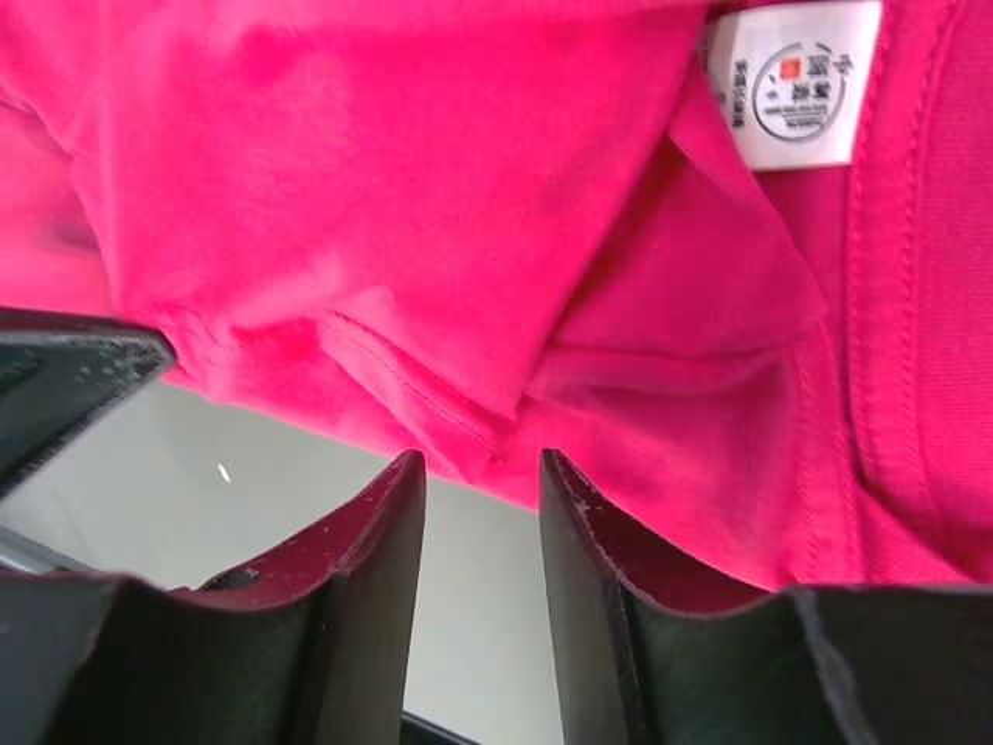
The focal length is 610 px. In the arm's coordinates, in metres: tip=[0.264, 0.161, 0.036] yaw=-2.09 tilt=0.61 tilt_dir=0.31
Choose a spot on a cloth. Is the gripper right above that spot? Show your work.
Cloth: pixel (474, 233)
Where the gripper would land: (512, 426)
Error right in the image ≈ -0.005 m
Error up in the image ≈ 0.053 m
Image right, in the arm's axes = (cos(yaw), sin(yaw)) = (cos(-2.09), sin(-2.09)) = (-0.496, -0.868)
Image up, in the arm's axes = (-sin(yaw), cos(yaw)) = (0.868, -0.496)
Move = error right × image right + error up × image up = -0.005 × (-0.496, -0.868) + 0.053 × (0.868, -0.496) = (0.048, -0.022) m
New position = tip + move = (0.264, 0.161) + (0.048, -0.022) = (0.312, 0.139) m
Distance to move = √(0.048² + (-0.022)²) = 0.053 m
Lined up (within 0.02 m)? 0.053 ≥ 0.02, so no
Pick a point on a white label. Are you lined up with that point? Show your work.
White label: pixel (787, 65)
Where the gripper would land: (512, 426)
Error right in the image ≈ 0.049 m
Error up in the image ≈ 0.087 m
Image right, in the arm's axes = (cos(yaw), sin(yaw)) = (cos(-2.09), sin(-2.09)) = (-0.496, -0.868)
Image up, in the arm's axes = (-sin(yaw), cos(yaw)) = (0.868, -0.496)
Move = error right × image right + error up × image up = 0.049 × (-0.496, -0.868) + 0.087 × (0.868, -0.496) = (0.051, -0.086) m
New position = tip + move = (0.264, 0.161) + (0.051, -0.086) = (0.315, 0.075) m
Distance to move = √(0.051² + (-0.086)²) = 0.100 m
Lined up (within 0.02 m)? 0.100 ≥ 0.02, so no
